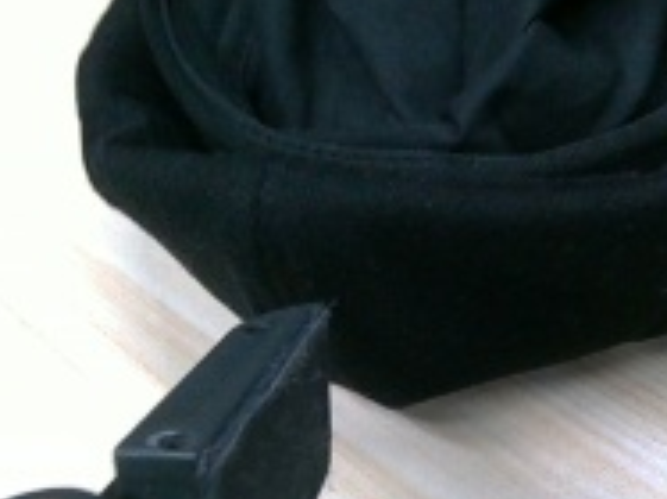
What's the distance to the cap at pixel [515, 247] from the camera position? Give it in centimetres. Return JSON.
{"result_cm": 12.2}

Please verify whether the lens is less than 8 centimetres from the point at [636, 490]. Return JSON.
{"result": false}

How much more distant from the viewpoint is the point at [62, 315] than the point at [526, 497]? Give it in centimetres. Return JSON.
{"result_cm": 6.0}

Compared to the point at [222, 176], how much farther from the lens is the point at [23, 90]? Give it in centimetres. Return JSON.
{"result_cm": 12.3}

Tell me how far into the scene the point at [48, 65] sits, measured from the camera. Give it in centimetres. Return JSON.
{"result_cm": 26.7}

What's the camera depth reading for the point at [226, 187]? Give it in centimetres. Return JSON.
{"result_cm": 13.7}

